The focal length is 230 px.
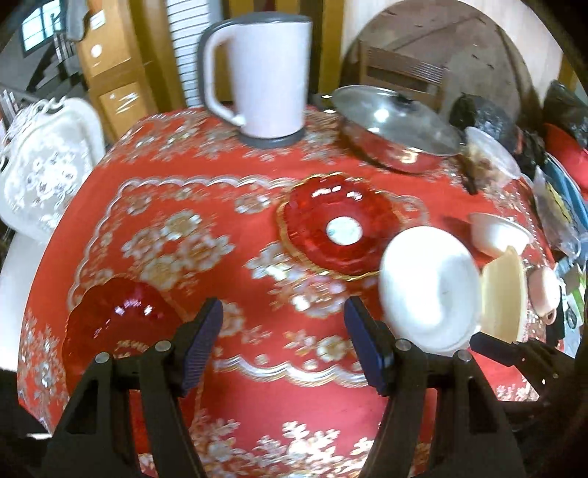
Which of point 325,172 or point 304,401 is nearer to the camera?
point 304,401

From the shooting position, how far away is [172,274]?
0.861 feet

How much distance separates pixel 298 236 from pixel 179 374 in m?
0.226

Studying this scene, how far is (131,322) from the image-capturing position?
0.221m

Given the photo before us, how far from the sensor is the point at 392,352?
6.9 cm

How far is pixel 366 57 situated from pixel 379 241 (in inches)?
29.13

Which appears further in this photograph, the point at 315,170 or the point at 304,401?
the point at 315,170

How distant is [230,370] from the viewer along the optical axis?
0.206 m

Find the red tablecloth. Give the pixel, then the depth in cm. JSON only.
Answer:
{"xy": [206, 265], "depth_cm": 27.0}

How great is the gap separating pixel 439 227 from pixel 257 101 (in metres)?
0.360

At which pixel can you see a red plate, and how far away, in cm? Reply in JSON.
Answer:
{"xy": [110, 324], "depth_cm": 21.5}

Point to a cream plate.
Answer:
(504, 294)

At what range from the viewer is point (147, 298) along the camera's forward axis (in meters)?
0.211

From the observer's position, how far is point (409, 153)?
0.955ft

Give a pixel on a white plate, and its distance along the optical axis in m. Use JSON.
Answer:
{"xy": [430, 287], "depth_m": 0.245}

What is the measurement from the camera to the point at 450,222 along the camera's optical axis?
12.01 inches

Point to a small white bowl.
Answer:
(496, 232)

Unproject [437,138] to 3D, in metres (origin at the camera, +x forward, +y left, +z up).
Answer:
(0.352, -0.317, 0.212)

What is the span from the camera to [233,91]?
0.326m

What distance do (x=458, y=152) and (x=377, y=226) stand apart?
0.222 meters

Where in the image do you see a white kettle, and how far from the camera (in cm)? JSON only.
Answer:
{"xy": [265, 70], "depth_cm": 27.2}

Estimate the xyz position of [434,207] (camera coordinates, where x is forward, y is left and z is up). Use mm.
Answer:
(321, -258, 58)

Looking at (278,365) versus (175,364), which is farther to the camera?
(278,365)
